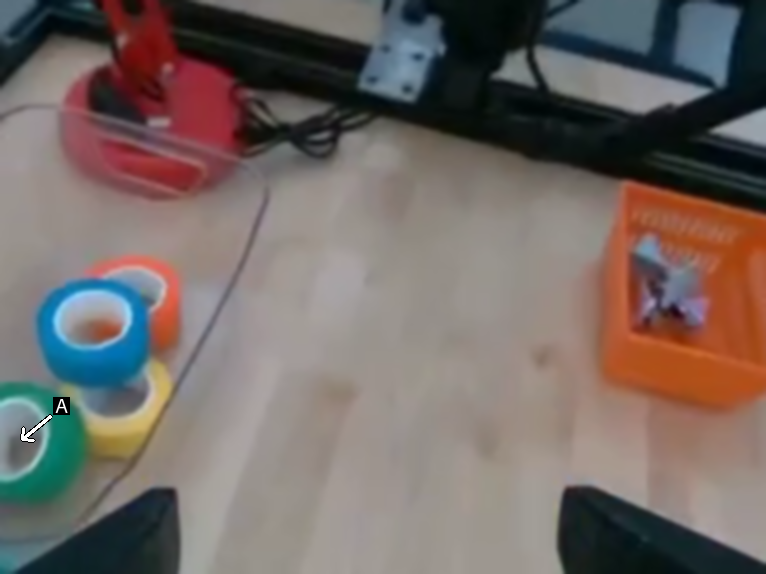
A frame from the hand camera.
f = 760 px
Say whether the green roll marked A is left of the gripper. yes
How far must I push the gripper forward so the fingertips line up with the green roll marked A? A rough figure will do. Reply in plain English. The forward offset of the green roll marked A from the gripper's fingertips along the gripper's pointing direction is 27 centimeters.
